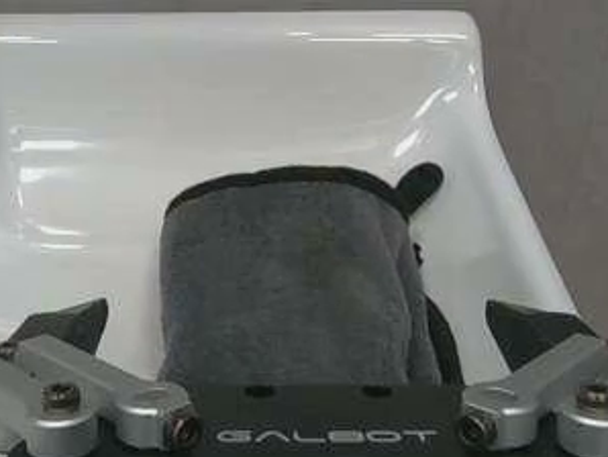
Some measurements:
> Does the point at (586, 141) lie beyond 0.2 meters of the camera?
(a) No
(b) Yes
(b)
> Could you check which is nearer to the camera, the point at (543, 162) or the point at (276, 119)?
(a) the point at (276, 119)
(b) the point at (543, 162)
(a)
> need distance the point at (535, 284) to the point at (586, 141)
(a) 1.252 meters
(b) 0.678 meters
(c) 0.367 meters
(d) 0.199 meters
(d)
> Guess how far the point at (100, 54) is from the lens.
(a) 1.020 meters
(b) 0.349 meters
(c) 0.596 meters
(b)
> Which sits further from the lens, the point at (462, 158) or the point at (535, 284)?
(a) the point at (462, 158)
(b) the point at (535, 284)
(a)
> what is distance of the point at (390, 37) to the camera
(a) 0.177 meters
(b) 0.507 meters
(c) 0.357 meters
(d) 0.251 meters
(c)
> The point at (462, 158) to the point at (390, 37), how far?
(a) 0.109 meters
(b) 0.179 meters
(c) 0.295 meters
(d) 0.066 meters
(d)
